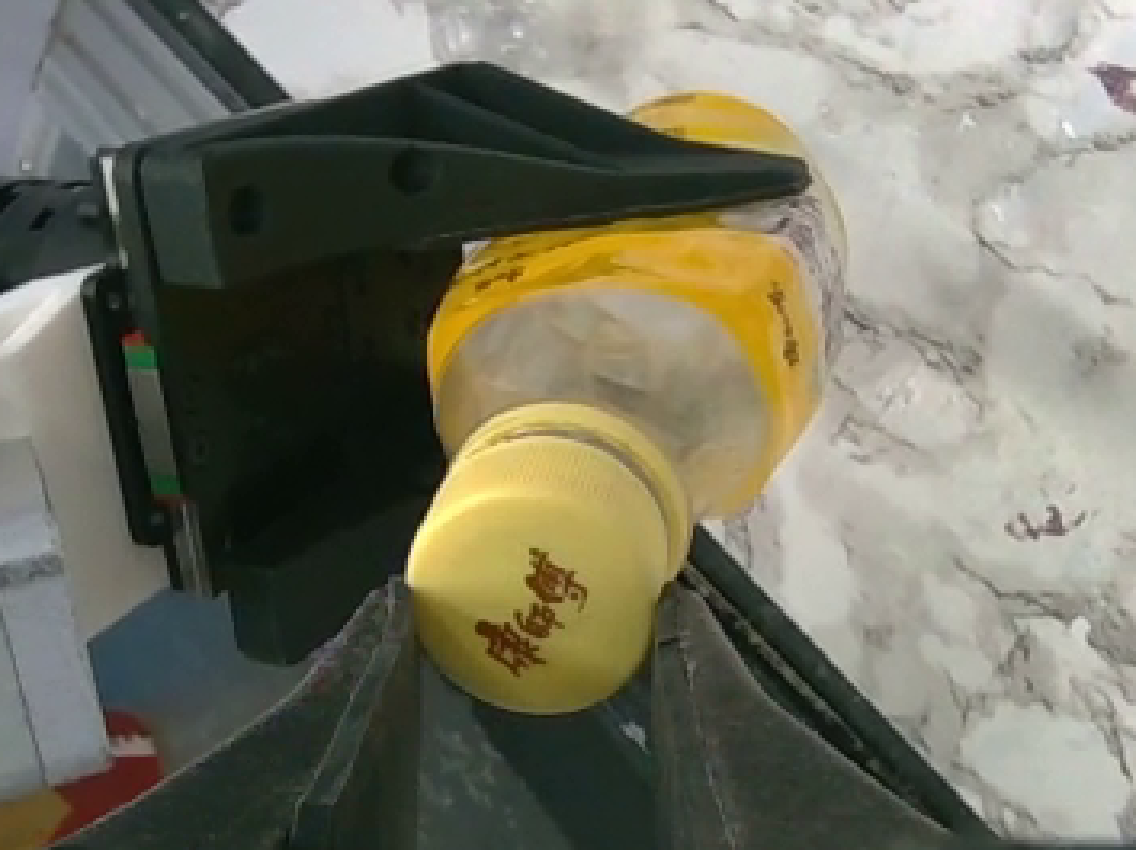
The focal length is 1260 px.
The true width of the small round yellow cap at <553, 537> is 1.1 inches.
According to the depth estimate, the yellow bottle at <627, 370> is 6.9 inches from the camera.
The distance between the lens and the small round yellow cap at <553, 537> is 5.3 inches.
